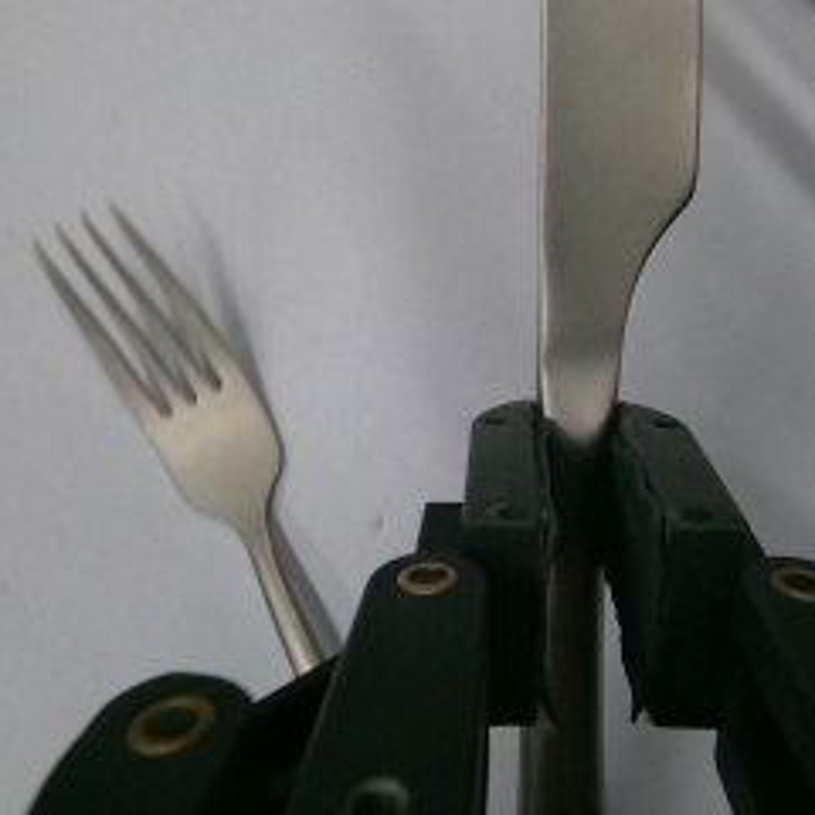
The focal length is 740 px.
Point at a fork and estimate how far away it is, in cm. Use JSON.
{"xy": [191, 399], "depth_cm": 15.3}
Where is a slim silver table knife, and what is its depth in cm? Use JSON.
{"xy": [623, 42], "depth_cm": 8.0}
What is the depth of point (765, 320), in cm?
14.9
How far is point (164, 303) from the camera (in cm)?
15.7
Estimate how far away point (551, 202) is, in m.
0.081
